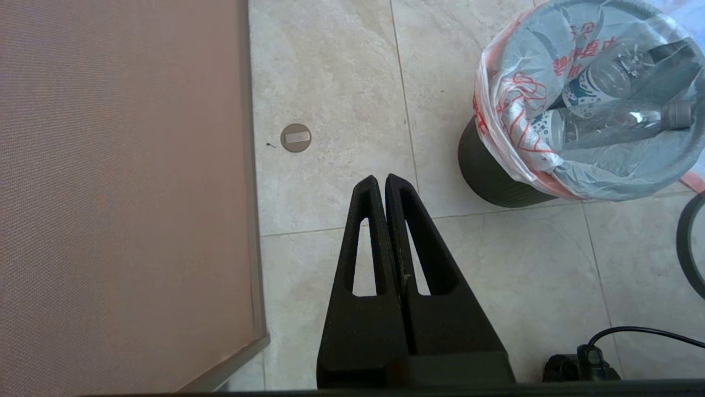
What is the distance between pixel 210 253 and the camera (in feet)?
1.499

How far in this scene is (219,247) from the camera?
479 mm

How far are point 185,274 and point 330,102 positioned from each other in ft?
1.485

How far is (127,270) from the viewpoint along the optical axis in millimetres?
317

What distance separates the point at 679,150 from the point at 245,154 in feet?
1.970

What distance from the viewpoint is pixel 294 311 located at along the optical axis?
622 mm

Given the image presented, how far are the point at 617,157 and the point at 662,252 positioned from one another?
38.0 centimetres

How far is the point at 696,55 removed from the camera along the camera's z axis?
0.422m

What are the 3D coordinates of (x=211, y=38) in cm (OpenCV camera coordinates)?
(-20.6, -25.0, 54.3)

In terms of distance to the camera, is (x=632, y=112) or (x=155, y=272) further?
(x=632, y=112)

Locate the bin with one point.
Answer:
(489,176)

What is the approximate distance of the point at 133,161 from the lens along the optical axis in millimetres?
341

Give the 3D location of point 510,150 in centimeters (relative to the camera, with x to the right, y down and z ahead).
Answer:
(18.6, -6.0, 40.5)

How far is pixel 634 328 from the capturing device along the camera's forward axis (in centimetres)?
62.6

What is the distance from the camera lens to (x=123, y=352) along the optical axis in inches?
11.96

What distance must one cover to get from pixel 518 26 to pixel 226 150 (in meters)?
0.420

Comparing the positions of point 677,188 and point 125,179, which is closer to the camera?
point 125,179

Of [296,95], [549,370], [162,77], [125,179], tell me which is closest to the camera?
[125,179]
